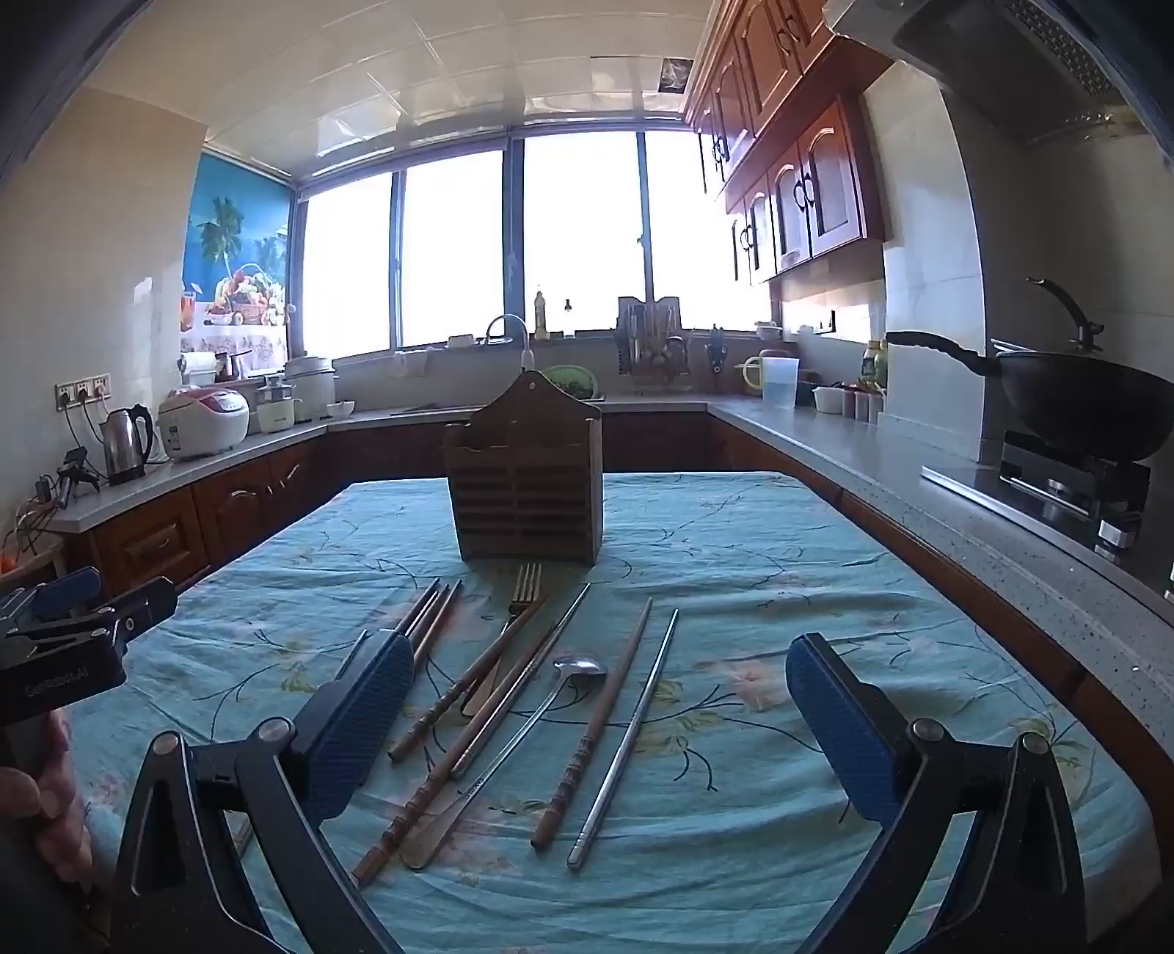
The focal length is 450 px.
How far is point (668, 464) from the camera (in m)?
1.528
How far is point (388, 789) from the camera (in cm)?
17.5
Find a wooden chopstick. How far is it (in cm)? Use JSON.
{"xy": [548, 826], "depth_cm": 16.1}
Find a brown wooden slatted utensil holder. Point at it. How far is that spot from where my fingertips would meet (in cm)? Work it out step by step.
Where the fingertips would meet: pixel (599, 627), depth ≈ 12.9 cm
Brown wooden slatted utensil holder: pixel (523, 465), depth ≈ 41.2 cm
Ahead = object depth - fingertip depth = 41.2 - 12.9 = 28.3 cm
Right of the fingertips ≈ -6.8 cm
Down from the fingertips ≈ -7.1 cm
Total distance = √(ahead² + right² + down²) = √(28.3² + (-6.8)² + (-7.1)²) = 30.0 cm
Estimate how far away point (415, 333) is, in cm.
206.1
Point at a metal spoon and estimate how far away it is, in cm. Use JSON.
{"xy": [425, 842], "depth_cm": 14.8}
